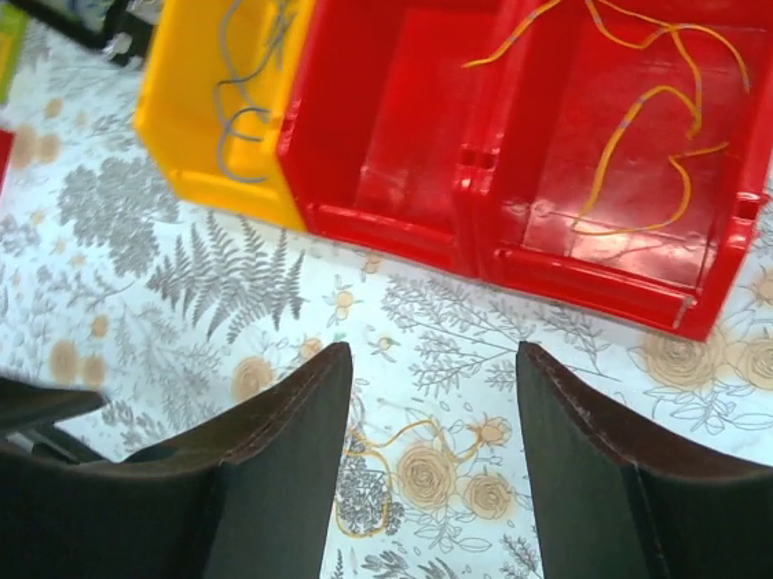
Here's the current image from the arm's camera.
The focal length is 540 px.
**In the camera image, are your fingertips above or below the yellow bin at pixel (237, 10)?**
below

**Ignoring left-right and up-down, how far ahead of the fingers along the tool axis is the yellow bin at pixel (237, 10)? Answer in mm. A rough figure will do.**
313

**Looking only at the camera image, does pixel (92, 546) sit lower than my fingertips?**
yes

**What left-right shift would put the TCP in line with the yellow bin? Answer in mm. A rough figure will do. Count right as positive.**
-143

